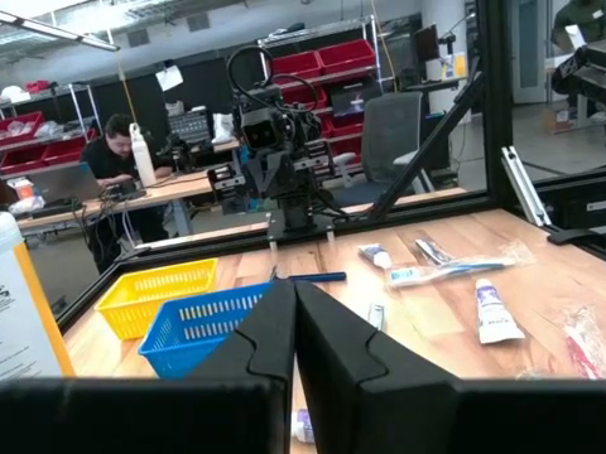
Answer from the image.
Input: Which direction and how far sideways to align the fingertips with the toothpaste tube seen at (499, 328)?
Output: right 219 millimeters
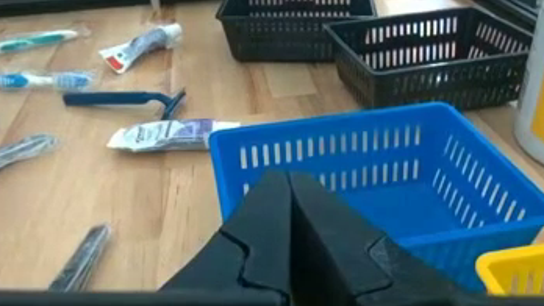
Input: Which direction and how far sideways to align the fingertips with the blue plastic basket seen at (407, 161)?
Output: right 94 millimeters
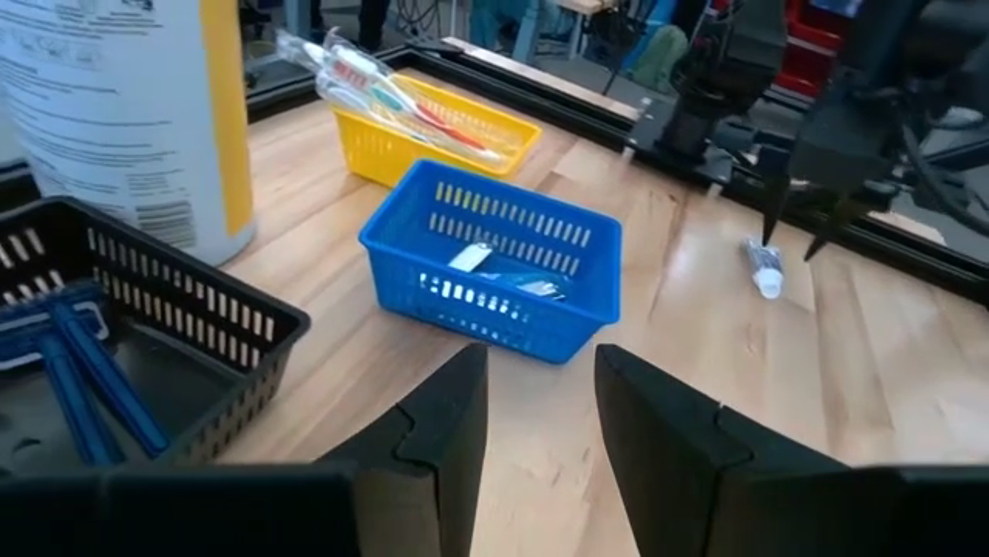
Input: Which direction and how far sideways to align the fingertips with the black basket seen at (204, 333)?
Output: left 160 millimeters
